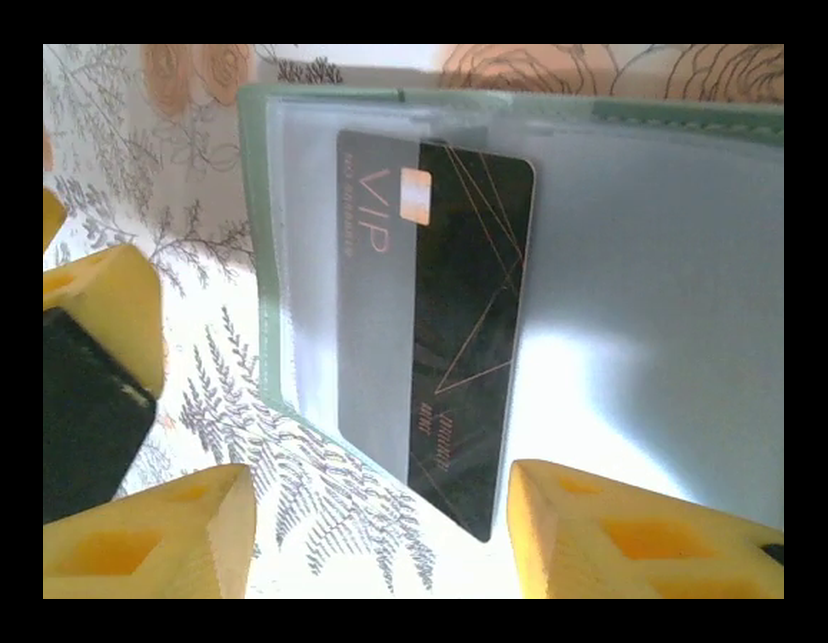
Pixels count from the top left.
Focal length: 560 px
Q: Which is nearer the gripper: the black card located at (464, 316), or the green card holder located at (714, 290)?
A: The black card.
